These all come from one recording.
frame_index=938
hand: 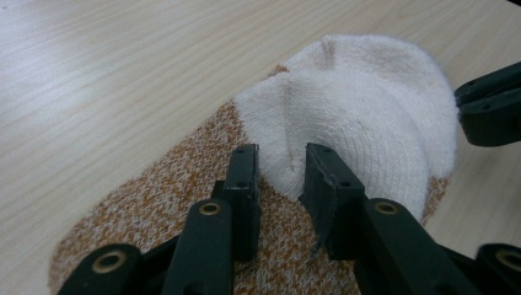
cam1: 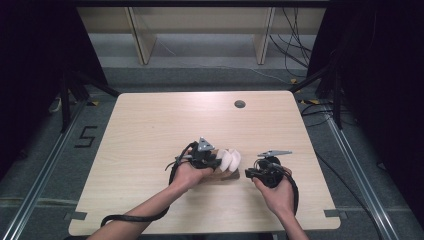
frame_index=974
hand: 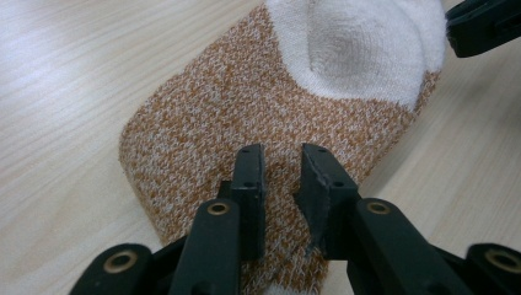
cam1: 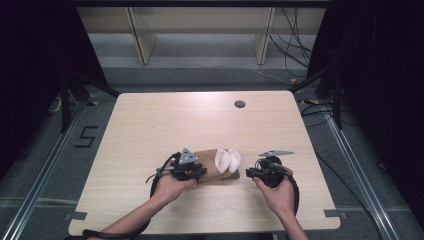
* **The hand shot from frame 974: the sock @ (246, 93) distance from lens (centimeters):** 13
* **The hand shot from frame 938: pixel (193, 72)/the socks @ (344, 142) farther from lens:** pixel (193, 72)
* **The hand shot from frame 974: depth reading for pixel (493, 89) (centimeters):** 22
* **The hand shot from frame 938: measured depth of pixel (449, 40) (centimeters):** 25
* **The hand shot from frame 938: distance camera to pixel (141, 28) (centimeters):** 22
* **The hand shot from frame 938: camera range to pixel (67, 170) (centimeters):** 16
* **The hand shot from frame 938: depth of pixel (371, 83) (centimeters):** 10
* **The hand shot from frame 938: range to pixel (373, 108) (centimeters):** 9
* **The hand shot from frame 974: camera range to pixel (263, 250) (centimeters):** 8
